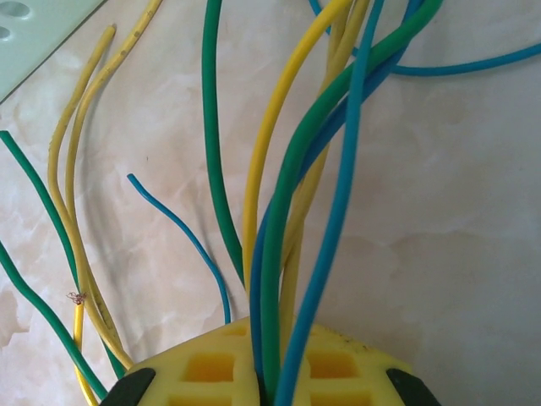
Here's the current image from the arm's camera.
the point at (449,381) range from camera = 7.8 centimetres
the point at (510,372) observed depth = 7.2 centimetres
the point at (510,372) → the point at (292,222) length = 5.8 centimetres
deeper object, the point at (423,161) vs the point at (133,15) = the point at (133,15)
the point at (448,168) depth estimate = 7.5 centimetres
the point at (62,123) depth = 14.0 centimetres
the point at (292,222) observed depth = 7.4 centimetres
